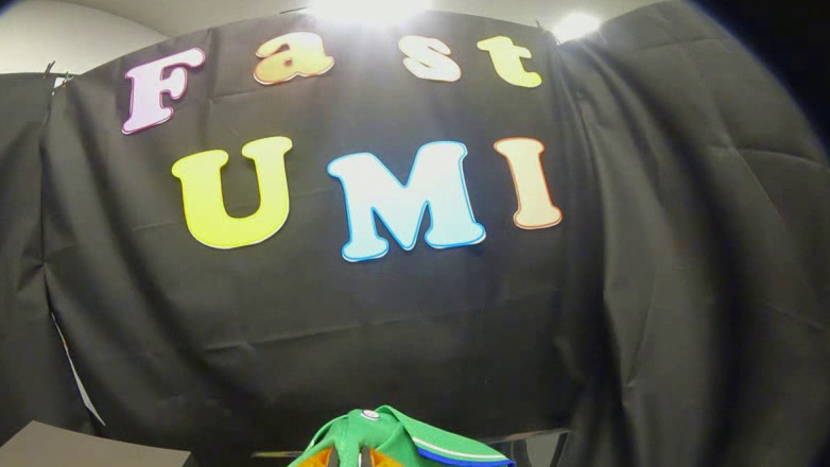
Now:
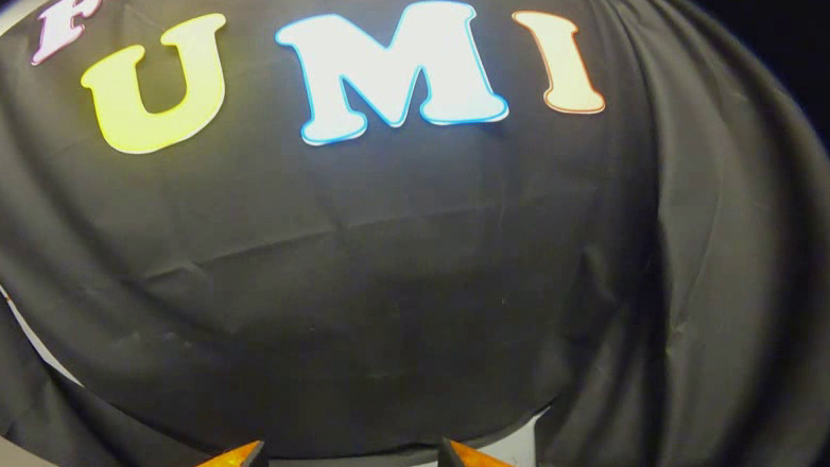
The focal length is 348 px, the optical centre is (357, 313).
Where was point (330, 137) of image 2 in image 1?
[362, 256]
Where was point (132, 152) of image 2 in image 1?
[211, 245]
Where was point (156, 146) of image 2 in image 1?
[232, 245]
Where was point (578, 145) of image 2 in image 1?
[541, 254]
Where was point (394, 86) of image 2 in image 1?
[408, 217]
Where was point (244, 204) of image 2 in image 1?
[296, 300]
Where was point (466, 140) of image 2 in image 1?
[456, 258]
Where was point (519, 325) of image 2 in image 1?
[501, 400]
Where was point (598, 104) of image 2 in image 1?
[556, 217]
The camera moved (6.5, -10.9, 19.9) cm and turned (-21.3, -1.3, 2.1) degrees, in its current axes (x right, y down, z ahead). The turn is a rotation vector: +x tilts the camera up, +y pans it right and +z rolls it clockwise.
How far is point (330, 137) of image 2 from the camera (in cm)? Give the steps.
In image 1: (362, 256)
Lens distortion: too large to triangulate
Estimated depth ≈ 50.8 cm
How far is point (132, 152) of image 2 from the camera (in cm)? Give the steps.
In image 1: (211, 245)
Lens distortion: too large to triangulate
Estimated depth ≈ 49.0 cm
